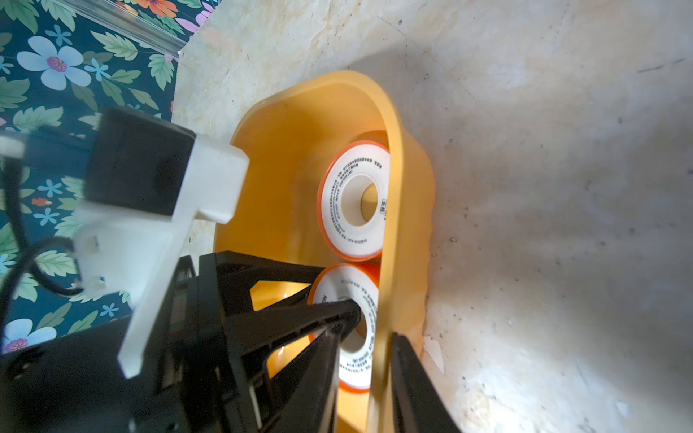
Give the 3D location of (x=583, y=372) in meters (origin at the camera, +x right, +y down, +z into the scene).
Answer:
(0.096, 0.064, 0.103)

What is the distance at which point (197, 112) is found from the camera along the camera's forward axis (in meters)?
0.458

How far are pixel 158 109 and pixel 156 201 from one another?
669mm

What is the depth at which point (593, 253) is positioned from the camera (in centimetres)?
10.4

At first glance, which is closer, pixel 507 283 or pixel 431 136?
pixel 507 283

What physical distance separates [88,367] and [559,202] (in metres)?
0.203

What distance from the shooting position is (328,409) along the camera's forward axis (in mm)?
76

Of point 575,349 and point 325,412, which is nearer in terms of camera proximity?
point 325,412

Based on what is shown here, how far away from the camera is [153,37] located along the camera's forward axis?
0.546m

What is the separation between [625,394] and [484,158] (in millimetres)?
108

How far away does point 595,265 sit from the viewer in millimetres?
104

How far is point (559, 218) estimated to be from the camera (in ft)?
0.368

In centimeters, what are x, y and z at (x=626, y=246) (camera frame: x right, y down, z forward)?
(11.0, 1.4, 9.8)

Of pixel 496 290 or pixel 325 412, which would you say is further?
pixel 496 290

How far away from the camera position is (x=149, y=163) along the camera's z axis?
0.088 metres

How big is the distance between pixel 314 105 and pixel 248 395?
0.137 metres

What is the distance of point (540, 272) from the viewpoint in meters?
0.115

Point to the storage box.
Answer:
[408, 209]
